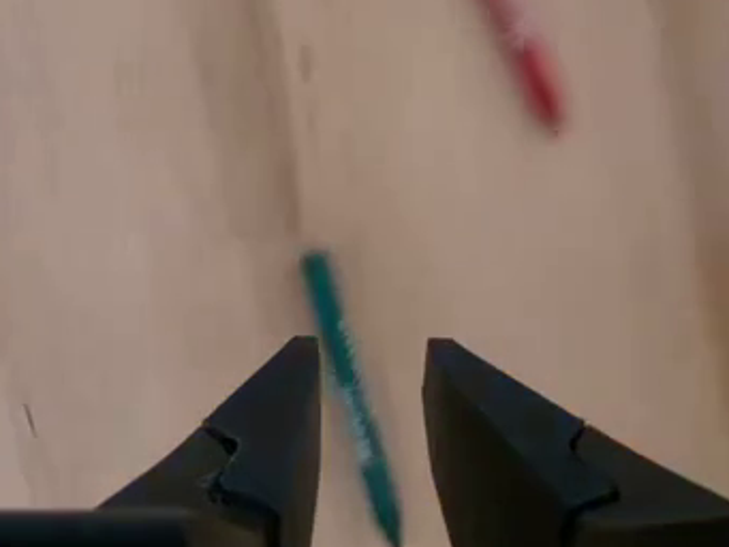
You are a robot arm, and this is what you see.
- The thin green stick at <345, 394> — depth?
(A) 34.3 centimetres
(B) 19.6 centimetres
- B
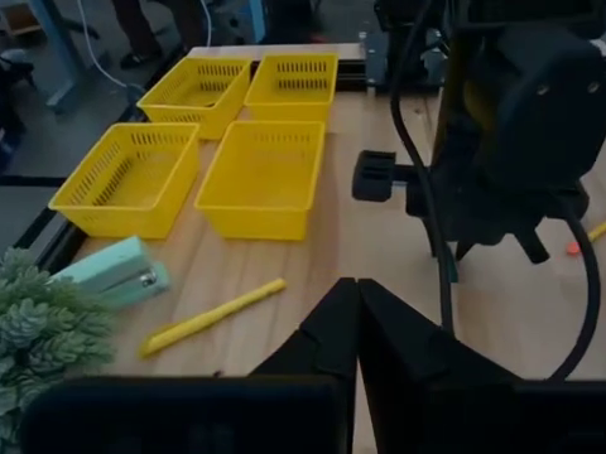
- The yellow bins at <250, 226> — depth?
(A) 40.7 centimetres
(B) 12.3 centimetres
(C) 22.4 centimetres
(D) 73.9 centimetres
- A
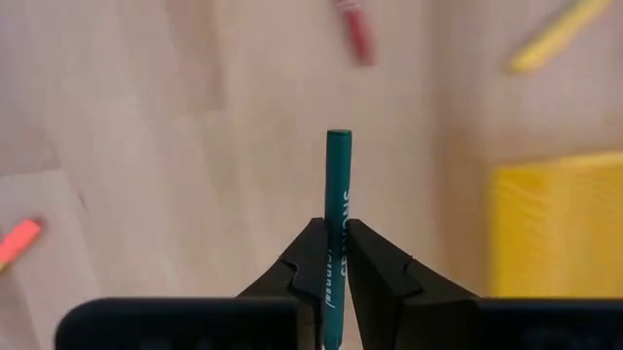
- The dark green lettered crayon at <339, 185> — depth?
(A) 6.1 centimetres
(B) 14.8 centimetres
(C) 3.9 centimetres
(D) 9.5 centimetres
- D
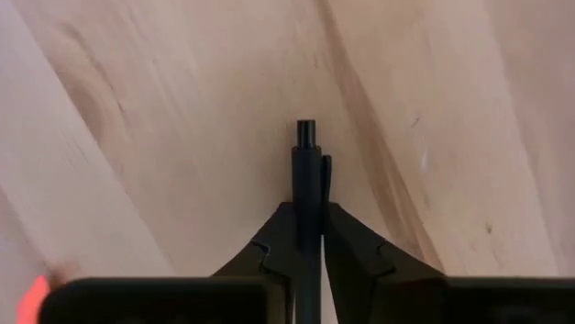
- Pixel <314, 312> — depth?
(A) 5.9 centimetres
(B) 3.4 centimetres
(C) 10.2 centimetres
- C
